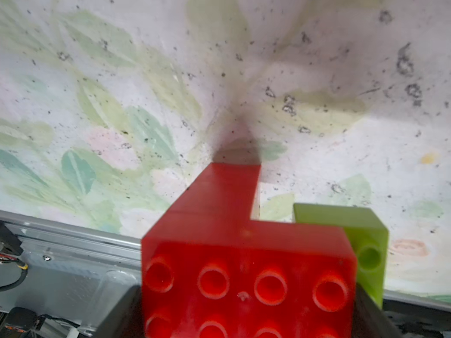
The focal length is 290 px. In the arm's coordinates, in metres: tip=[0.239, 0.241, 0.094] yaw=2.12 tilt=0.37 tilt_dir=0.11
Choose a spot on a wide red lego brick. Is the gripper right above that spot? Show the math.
Wide red lego brick: pixel (249, 285)
Where the gripper would land: (247, 296)
Offset right in the image ≈ 0.001 m
Offset up in the image ≈ 0.015 m
Image right, in the arm's axes = (cos(yaw), sin(yaw)) = (cos(2.12), sin(2.12)) = (-0.522, 0.853)
Image up, in the arm's axes = (-sin(yaw), cos(yaw)) = (-0.853, -0.522)
Move = offset right × image right + offset up × image up = 0.001 × (-0.522, 0.853) + 0.015 × (-0.853, -0.522) = (-0.013, -0.007) m
Target = tip + move = (0.239, 0.241) + (-0.013, -0.007) = (0.226, 0.234) m
Distance to move = √((-0.013)² + (-0.007)²) = 0.015 m
Lined up (within 0.02 m)? 0.015 < 0.02, so yes
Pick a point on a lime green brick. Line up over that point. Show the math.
Lime green brick: pixel (366, 233)
Where the gripper would land: (247, 296)
Offset right in the image ≈ 0.041 m
Offset up in the image ≈ 0.000 m
Image right, in the arm's axes = (cos(yaw), sin(yaw)) = (cos(2.12), sin(2.12)) = (-0.522, 0.853)
Image up, in the arm's axes = (-sin(yaw), cos(yaw)) = (-0.853, -0.522)
Move = offset right × image right + offset up × image up = 0.041 × (-0.522, 0.853) + 0.000 × (-0.853, -0.522) = (-0.021, 0.035) m
Target = tip + move = (0.239, 0.241) + (-0.021, 0.035) = (0.218, 0.276) m
Distance to move = √((-0.021)² + 0.035²) = 0.041 m
Already lined up (within 0.02 m)? 0.041 ≥ 0.02, so no
